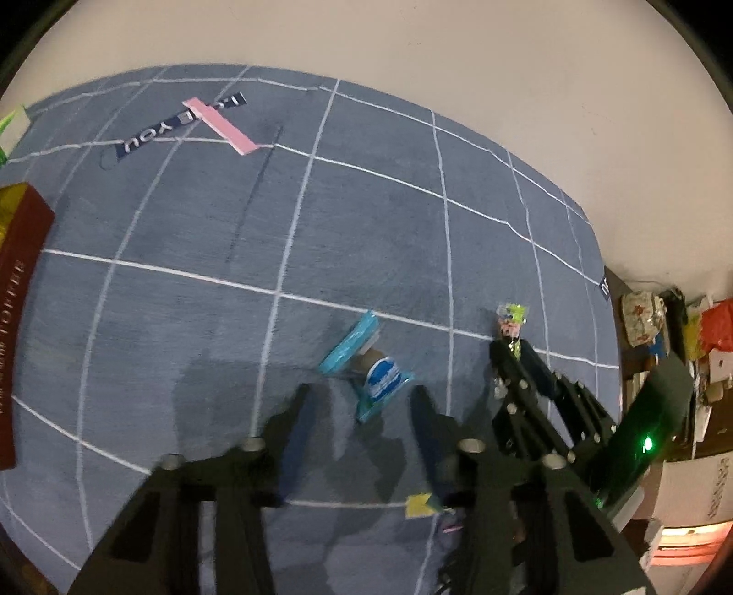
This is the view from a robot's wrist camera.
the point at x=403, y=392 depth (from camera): 177 millimeters
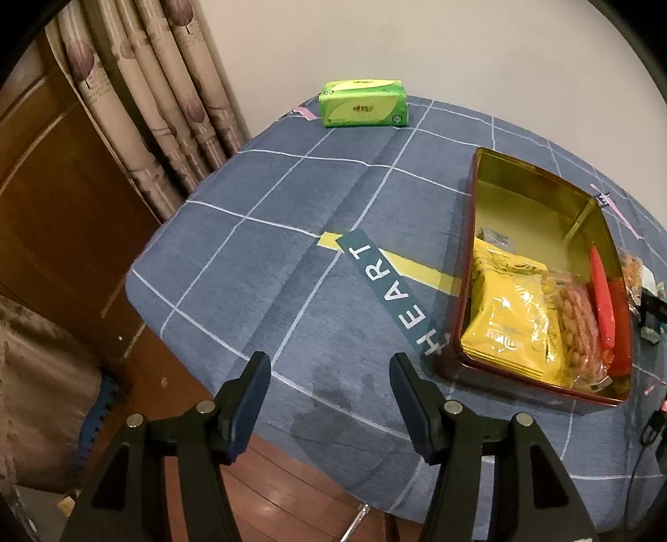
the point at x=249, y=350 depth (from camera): 189 millimeters
